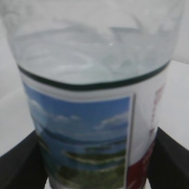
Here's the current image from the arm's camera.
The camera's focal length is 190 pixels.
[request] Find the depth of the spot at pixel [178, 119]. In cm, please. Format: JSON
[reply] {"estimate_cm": 31}
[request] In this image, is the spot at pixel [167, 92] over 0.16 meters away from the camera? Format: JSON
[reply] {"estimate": true}
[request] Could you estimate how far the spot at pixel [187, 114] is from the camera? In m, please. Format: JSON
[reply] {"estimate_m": 0.32}
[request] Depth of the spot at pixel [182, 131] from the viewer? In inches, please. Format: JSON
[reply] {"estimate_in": 11}
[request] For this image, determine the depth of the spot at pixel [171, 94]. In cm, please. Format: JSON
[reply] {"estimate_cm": 36}
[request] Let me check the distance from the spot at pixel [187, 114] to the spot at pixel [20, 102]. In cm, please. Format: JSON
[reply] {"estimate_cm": 29}
